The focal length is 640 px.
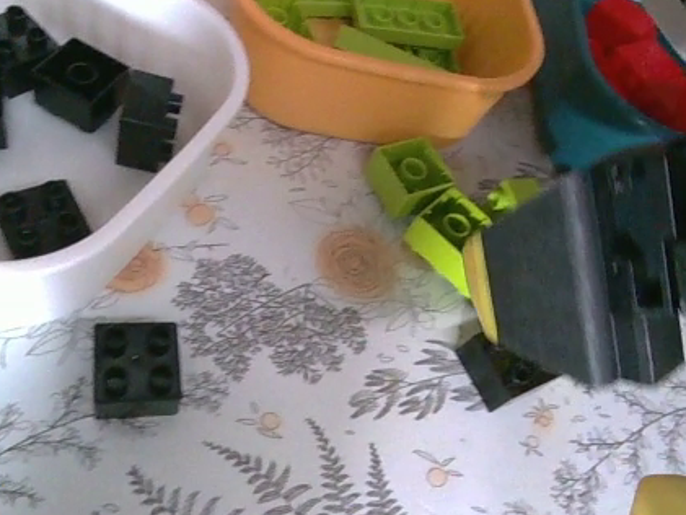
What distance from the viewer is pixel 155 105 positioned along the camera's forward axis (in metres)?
0.275

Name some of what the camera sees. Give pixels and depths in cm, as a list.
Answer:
- teal tray (556,38): 38.1 cm
- loose black brick (136,367): 22.8 cm
- orange tray (426,93): 30.6 cm
- red bricks (662,62): 42.4 cm
- white tray (183,46): 28.5 cm
- worktop (312,510): 23.9 cm

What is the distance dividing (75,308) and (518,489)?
0.654 ft

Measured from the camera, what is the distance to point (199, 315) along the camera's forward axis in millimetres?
267

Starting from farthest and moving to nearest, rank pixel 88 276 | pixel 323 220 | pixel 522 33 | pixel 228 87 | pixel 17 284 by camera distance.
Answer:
pixel 522 33
pixel 323 220
pixel 228 87
pixel 88 276
pixel 17 284

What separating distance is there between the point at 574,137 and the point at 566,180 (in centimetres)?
20.9

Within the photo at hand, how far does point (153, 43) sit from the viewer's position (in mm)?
291

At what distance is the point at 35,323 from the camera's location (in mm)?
237

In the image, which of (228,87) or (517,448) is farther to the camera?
(517,448)

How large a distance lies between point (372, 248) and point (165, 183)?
0.412 ft

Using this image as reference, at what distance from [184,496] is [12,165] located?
162mm

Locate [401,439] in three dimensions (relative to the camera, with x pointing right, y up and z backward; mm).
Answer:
(24, -77, -267)

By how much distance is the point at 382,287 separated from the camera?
0.999 feet

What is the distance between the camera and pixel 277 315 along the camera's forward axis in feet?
0.916

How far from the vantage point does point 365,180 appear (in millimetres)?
338

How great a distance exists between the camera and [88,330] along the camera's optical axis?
0.248 m

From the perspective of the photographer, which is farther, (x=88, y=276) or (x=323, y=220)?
(x=323, y=220)

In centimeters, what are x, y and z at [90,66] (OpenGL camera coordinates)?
(-11.5, 8.7, -28.4)
